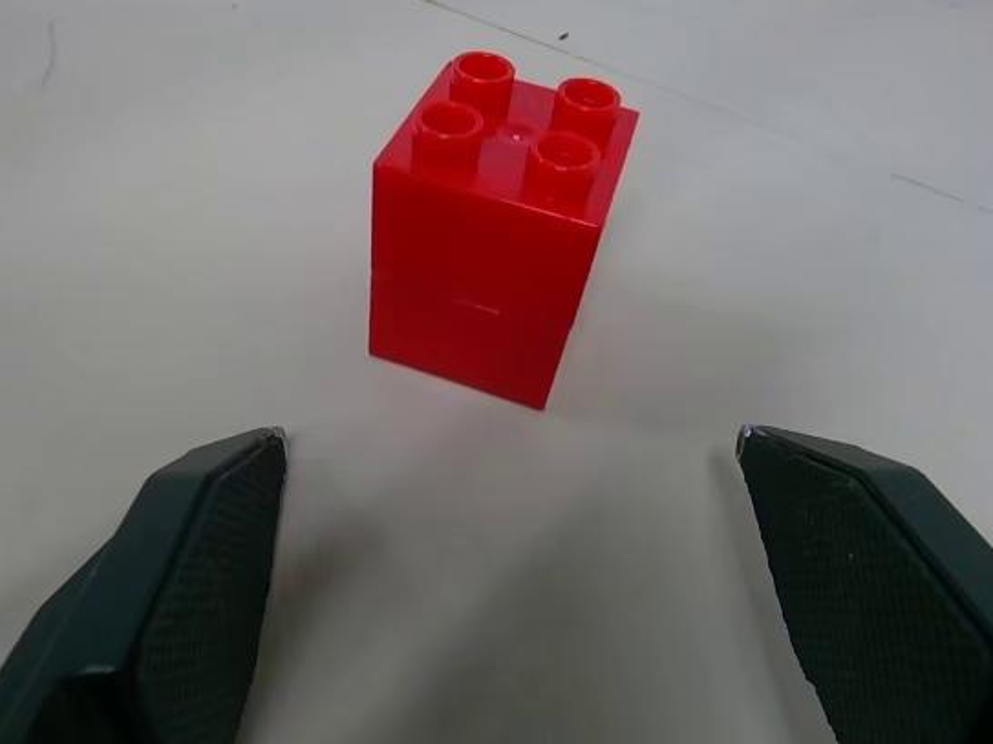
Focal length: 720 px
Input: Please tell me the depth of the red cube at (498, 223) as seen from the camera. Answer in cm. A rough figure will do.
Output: 9
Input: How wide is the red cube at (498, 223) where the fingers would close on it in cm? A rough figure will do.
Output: 3
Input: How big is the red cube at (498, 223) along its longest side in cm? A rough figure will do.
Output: 5
